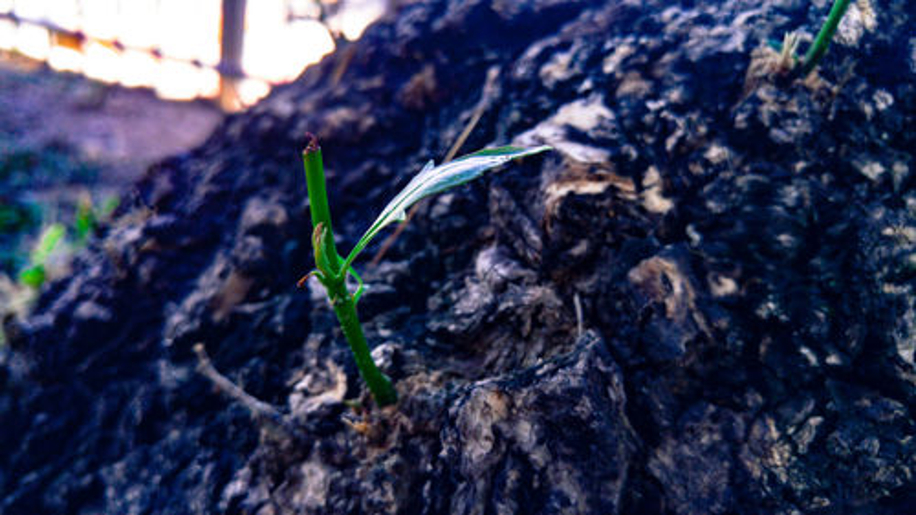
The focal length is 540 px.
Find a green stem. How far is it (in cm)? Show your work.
Location: (339, 281)
Opposite edges: (310, 136), (380, 405)
Size in pixels = √((380 - 310)² + (405 - 136)²) = 278 px
Real size ≈ 4.1 cm
Depth = focal length × real size / size in pixels = 540 × 4.1 / 278 = 8.0 cm
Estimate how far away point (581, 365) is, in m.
0.09
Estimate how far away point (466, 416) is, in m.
0.09
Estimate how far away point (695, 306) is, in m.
0.10
